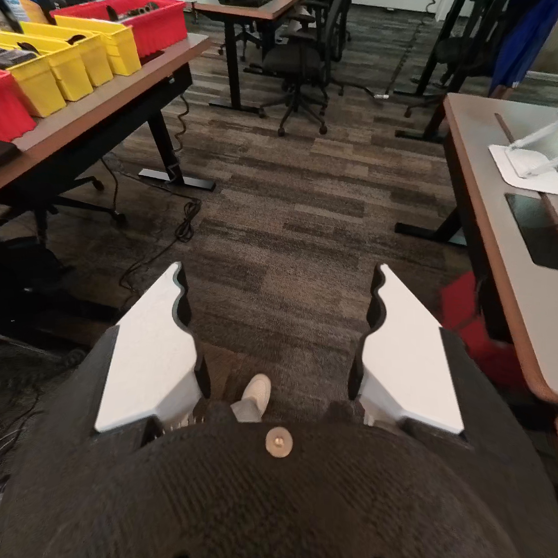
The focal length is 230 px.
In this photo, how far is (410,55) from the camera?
142.00 inches

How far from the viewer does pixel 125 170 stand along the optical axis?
175.0 centimetres

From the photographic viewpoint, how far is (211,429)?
0.052 metres

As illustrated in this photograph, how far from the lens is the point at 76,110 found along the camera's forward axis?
638 millimetres

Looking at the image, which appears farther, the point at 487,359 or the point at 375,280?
the point at 487,359

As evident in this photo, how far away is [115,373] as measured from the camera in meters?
0.067

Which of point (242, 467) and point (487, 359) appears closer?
point (242, 467)

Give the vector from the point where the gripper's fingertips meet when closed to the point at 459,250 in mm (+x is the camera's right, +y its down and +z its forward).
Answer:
(1126, -165, 1311)

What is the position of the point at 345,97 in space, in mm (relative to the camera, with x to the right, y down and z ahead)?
(756, -2058, 2655)

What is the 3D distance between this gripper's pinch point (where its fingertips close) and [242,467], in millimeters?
119

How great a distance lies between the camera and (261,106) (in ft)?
7.307

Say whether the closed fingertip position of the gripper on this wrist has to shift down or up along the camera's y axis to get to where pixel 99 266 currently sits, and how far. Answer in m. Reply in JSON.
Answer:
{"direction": "up", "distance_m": 0.055}

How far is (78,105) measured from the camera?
0.654 metres

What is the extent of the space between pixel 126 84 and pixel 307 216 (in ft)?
3.561

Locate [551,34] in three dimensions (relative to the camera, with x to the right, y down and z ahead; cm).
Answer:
(349.5, -314.1, 300.3)

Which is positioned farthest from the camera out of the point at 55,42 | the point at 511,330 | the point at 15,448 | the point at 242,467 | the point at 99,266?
the point at 99,266

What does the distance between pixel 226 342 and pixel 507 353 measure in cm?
109.6

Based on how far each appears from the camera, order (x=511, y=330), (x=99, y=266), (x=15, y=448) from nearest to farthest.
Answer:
(x=511, y=330)
(x=15, y=448)
(x=99, y=266)

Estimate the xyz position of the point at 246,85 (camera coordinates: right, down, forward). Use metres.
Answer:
(-0.379, -2.240, 2.711)

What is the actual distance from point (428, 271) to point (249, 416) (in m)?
1.255

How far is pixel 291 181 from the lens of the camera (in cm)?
177.3

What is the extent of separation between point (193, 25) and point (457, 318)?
5813 millimetres

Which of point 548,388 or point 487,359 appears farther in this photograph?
point 487,359

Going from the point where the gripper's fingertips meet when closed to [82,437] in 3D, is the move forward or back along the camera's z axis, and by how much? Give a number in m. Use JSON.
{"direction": "back", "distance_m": 0.099}

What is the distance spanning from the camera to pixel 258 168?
183.6cm

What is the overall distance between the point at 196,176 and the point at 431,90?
3.124 meters

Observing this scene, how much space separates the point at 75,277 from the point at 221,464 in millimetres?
1597
